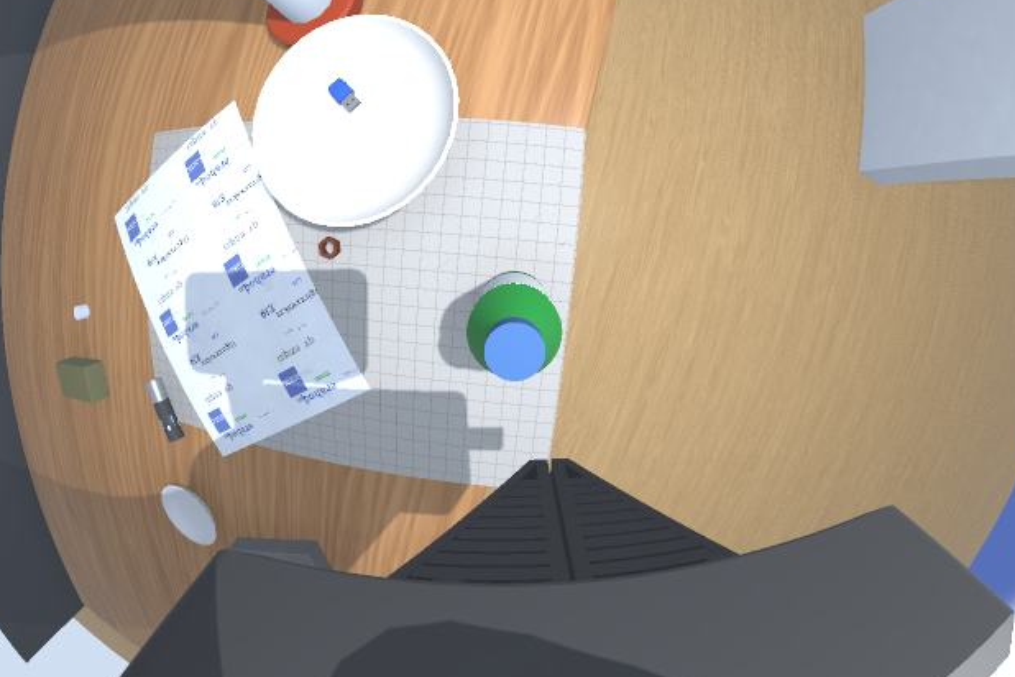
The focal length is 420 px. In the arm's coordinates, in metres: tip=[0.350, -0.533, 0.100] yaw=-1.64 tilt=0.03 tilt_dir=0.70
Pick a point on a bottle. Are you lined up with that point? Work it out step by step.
Bottle: pixel (514, 336)
Where the gripper would land: (530, 352)
Error right in the image ~ -0.009 m
Error up in the image ~ 0.008 m
Image right, in the arm's axes = (cos(yaw), sin(yaw)) = (cos(-1.64), sin(-1.64)) = (-0.069, -0.998)
Image up, in the arm's axes = (-sin(yaw), cos(yaw)) = (0.998, -0.069)
Move = error right * image right + error up * image up = -0.009 * (-0.069, -0.998) + 0.008 * (0.998, -0.069) = (0.009, 0.008) m
New position = tip + move = (0.350, -0.533) + (0.009, 0.008) = (0.359, -0.525) m
Length of the move = sqrt(0.009**2 + 0.008**2) = 0.012 m
Lined up (within 0.02 m)? 0.012 < 0.02, so yes
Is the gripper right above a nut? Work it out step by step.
Nut: pixel (324, 247)
Where the gripper would land: (530, 352)
Error right in the image ~ -0.163 m
Error up in the image ~ 0.051 m
Image right, in the arm's axes = (cos(yaw), sin(yaw)) = (cos(-1.64), sin(-1.64)) = (-0.069, -0.998)
Image up, in the arm's axes = (-sin(yaw), cos(yaw)) = (0.998, -0.069)
Move = error right * image right + error up * image up = -0.163 * (-0.069, -0.998) + 0.051 * (0.998, -0.069) = (0.062, 0.159) m
New position = tip + move = (0.350, -0.533) + (0.062, 0.159) = (0.412, -0.374) m
Length of the move = sqrt(0.062**2 + 0.159**2) = 0.171 m
Lined up (within 0.02 m)? 0.171 >= 0.02, so no
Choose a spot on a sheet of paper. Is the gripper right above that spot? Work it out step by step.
Sheet of paper: pixel (232, 291)
Where the gripper would land: (530, 352)
Error right in the image ~ -0.267 m
Error up in the image ~ 0.015 m
Image right, in the arm's axes = (cos(yaw), sin(yaw)) = (cos(-1.64), sin(-1.64)) = (-0.069, -0.998)
Image up, in the arm's axes = (-sin(yaw), cos(yaw)) = (0.998, -0.069)
Move = error right * image right + error up * image up = -0.267 * (-0.069, -0.998) + 0.015 * (0.998, -0.069) = (0.033, 0.265) m
New position = tip + move = (0.350, -0.533) + (0.033, 0.265) = (0.383, -0.268) m
Length of the move = sqrt(0.033**2 + 0.265**2) = 0.267 m
Lined up (within 0.02 m)? 0.267 >= 0.02, so no
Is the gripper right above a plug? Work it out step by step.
Plug: pixel (344, 94)
Where the gripper would land: (530, 352)
Error right in the image ~ -0.140 m
Error up in the image ~ 0.174 m
Image right, in the arm's axes = (cos(yaw), sin(yaw)) = (cos(-1.64), sin(-1.64)) = (-0.069, -0.998)
Image up, in the arm's axes = (-sin(yaw), cos(yaw)) = (0.998, -0.069)
Move = error right * image right + error up * image up = -0.140 * (-0.069, -0.998) + 0.174 * (0.998, -0.069) = (0.183, 0.128) m
New position = tip + move = (0.350, -0.533) + (0.183, 0.128) = (0.533, -0.405) m
Length of the move = sqrt(0.183**2 + 0.128**2) = 0.223 m
Lined up (within 0.02 m)? 0.223 >= 0.02, so no
